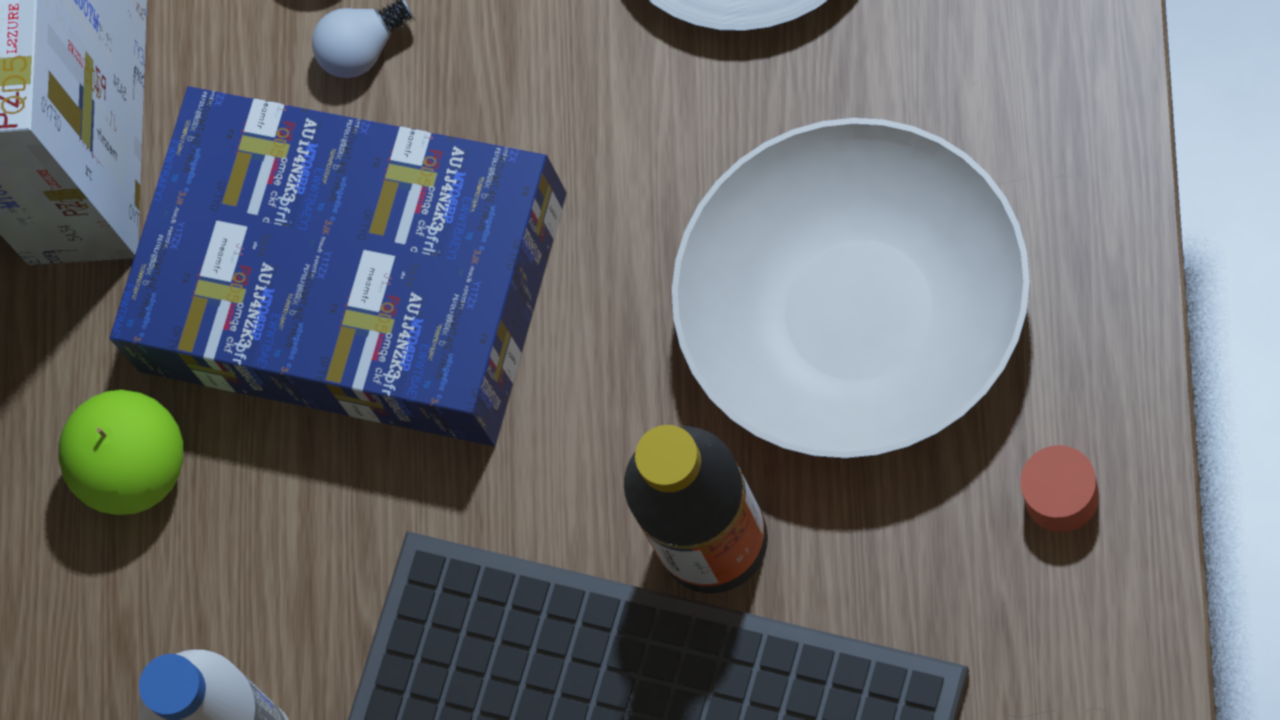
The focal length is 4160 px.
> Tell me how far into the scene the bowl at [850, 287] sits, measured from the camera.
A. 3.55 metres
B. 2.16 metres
B
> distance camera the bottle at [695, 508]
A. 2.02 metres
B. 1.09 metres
A
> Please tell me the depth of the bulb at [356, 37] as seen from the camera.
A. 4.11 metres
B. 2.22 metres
B
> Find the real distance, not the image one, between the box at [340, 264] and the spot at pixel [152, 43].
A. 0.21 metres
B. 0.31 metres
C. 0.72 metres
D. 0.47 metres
A
